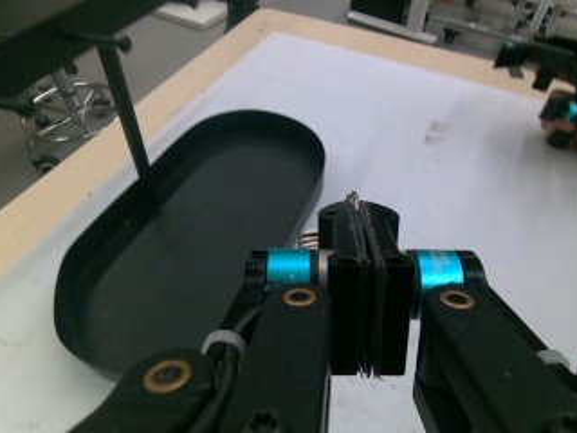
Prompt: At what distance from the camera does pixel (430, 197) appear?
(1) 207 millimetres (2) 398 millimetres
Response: (2) 398 millimetres

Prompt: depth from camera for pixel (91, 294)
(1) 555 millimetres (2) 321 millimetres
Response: (2) 321 millimetres

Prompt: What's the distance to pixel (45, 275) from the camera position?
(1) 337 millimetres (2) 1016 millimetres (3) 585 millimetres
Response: (1) 337 millimetres

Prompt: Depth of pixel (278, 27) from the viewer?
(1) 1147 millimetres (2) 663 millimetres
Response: (2) 663 millimetres

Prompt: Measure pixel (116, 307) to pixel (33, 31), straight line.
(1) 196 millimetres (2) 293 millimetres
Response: (1) 196 millimetres

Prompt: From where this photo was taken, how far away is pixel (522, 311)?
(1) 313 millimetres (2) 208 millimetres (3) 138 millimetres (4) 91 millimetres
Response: (1) 313 millimetres

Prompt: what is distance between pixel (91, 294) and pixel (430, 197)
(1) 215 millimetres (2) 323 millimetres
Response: (2) 323 millimetres

